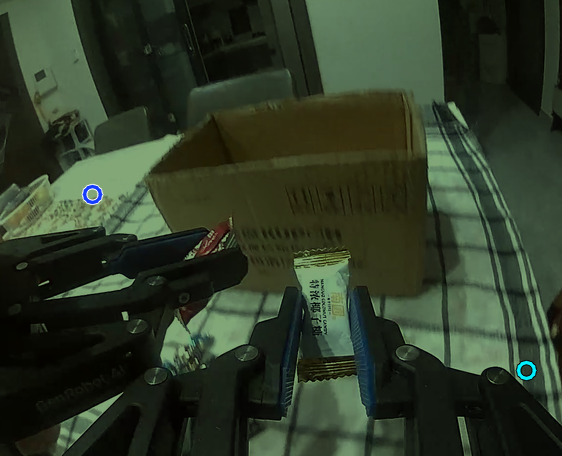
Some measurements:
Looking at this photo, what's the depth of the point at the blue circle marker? From the viewpoint of this photo, the point at the blue circle marker is 72.2 centimetres away.
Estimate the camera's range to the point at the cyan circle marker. The point at the cyan circle marker is at a depth of 16.5 centimetres.
